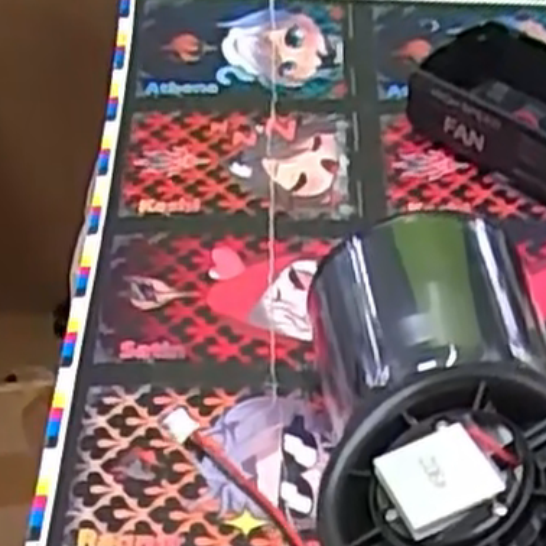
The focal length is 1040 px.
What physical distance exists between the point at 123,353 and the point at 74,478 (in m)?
0.05

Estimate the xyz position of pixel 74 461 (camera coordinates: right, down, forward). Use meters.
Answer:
(-0.054, 0.051, 0.278)

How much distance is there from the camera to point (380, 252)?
27.3 centimetres

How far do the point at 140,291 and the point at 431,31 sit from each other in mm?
173

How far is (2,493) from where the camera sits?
64.2 cm

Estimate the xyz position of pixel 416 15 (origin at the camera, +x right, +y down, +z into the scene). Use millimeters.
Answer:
(57, -102, 430)

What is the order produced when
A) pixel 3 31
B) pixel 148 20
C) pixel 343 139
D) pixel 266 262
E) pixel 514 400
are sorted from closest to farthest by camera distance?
pixel 514 400
pixel 266 262
pixel 343 139
pixel 148 20
pixel 3 31

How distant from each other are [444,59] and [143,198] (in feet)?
0.38

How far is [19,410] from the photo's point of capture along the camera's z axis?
59.7cm

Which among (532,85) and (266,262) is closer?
(266,262)

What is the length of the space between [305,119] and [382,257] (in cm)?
12.8

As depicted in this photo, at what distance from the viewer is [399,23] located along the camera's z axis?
1.396ft

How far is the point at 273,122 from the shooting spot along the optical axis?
38.6 centimetres

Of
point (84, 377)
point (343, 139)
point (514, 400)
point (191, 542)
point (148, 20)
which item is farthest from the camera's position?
point (148, 20)

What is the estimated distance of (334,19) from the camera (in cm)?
42.3

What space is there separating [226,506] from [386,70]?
202 mm

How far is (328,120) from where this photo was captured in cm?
38.8

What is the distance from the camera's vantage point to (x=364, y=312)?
0.29 m

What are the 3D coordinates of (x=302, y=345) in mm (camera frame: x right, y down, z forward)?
(9, 22, 310)

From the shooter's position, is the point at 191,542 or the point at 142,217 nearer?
the point at 191,542

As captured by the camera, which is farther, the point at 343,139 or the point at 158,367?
the point at 343,139

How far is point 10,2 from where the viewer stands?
1089 mm
